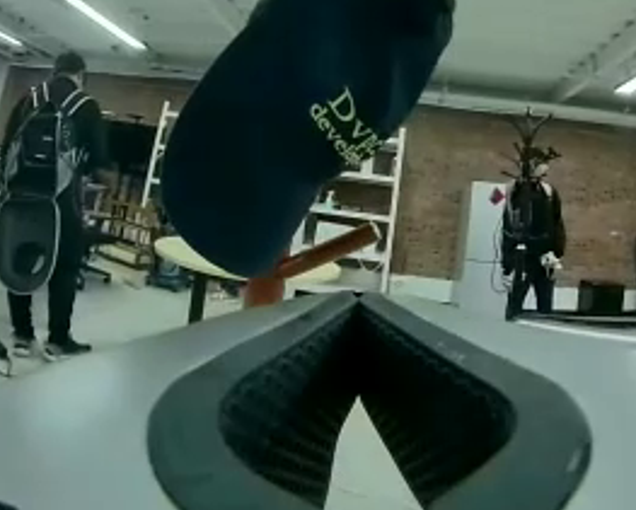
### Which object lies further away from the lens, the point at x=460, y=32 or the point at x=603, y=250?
the point at x=603, y=250

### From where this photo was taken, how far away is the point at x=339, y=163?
around 0.2 m

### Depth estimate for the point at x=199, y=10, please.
around 3.1 m

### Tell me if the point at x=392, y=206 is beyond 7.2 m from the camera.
no

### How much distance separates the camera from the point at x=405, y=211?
around 3.9 m

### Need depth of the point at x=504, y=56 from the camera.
around 3.1 m

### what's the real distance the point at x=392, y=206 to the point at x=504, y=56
around 2.0 m

